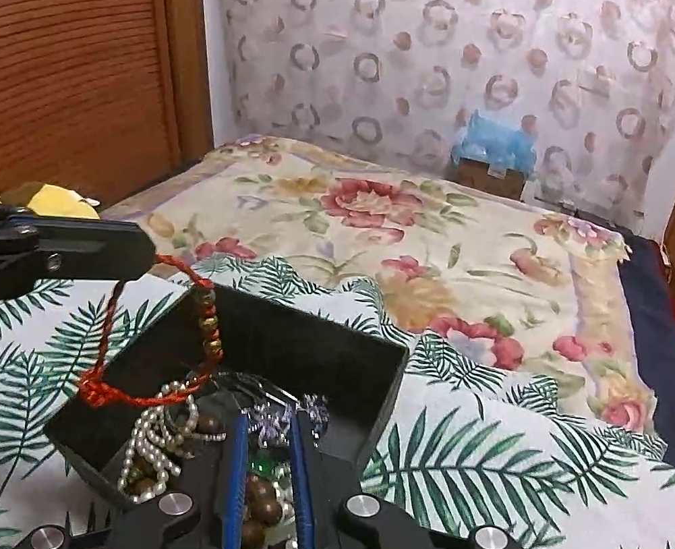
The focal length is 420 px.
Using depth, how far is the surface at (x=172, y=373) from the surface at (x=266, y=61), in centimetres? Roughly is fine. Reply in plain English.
The distance from the surface at (x=172, y=373) to the surface at (x=266, y=61) is 210 centimetres.
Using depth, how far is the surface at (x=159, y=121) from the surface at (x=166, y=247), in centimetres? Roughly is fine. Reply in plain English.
The distance from the surface at (x=159, y=121) to the surface at (x=166, y=247) is 56 centimetres.
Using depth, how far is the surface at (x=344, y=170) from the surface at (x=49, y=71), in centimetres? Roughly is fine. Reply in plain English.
The distance from the surface at (x=344, y=170) to the surface at (x=49, y=71) is 90 centimetres.
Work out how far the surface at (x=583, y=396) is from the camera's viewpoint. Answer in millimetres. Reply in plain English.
Along the camera's viewing axis, the surface at (x=583, y=396) is 590 millimetres out.
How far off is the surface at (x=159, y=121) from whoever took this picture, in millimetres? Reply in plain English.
The distance from the camera to the surface at (x=159, y=121) is 1147 millimetres.
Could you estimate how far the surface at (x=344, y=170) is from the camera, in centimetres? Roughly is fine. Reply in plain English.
From the lens, the surface at (x=344, y=170) is about 129 centimetres away.
